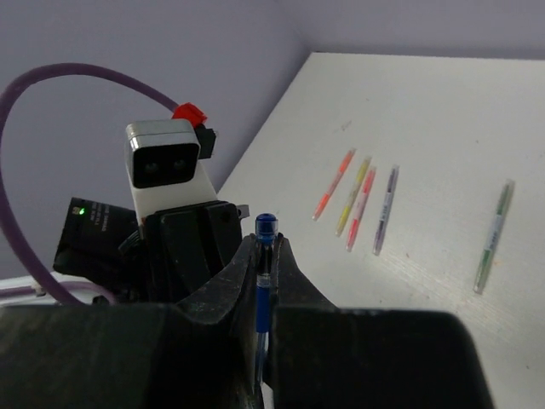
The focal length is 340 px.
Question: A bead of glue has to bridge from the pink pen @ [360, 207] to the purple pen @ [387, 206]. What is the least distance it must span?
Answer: 29 millimeters.

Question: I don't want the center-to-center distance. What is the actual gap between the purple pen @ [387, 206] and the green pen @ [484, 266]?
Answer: 133 millimeters.

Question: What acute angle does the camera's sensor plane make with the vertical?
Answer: 42 deg.

